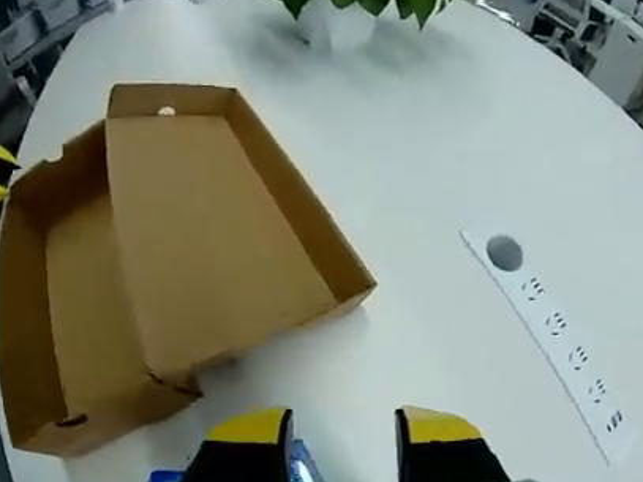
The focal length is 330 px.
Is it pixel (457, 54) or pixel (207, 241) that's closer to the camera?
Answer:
Pixel (207, 241)
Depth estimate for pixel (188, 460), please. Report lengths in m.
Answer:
0.205 m
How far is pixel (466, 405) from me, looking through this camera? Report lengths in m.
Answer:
0.221 m
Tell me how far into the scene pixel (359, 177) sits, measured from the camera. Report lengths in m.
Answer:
0.344 m
